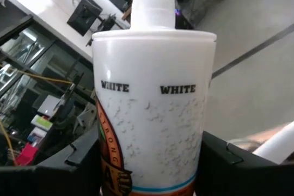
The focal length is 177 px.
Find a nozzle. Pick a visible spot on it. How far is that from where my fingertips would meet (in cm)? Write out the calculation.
Where the fingertips would meet: pixel (146, 128), depth: about 10.9 cm
Nozzle: pixel (153, 11), depth: about 6.6 cm
Ahead = object depth - fingertip depth = 6.6 - 10.9 = -4.3 cm
Right of the fingertips: about -0.1 cm
Down from the fingertips: about -5.1 cm
Straight-line distance = sqrt(ahead^2 + right^2 + down^2) = sqrt((-4.3)^2 + (-0.1)^2 + (-5.1)^2) = 6.7 cm
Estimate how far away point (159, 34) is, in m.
0.054
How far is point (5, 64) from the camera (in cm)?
314.3
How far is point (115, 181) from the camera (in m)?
0.070
